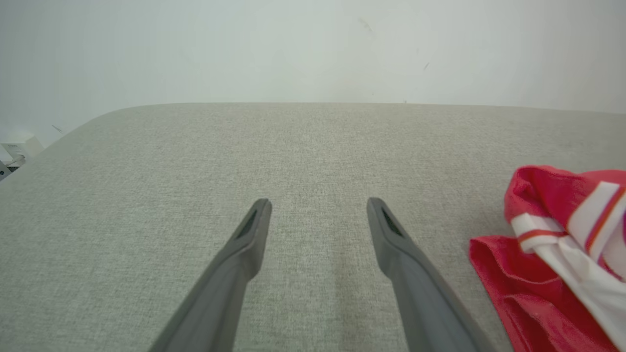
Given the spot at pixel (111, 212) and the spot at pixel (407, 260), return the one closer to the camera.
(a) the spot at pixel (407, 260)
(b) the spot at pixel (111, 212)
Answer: a
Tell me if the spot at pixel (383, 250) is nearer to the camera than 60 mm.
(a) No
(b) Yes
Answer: a
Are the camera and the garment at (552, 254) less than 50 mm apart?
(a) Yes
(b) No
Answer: b
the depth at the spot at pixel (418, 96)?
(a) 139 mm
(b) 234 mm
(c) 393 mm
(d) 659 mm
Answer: d
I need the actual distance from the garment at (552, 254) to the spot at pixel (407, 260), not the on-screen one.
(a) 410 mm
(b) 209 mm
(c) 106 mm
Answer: c
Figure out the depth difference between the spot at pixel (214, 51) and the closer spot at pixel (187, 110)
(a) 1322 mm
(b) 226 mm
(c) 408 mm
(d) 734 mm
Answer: b
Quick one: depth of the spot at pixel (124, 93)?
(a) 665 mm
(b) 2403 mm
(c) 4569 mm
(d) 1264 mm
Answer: a
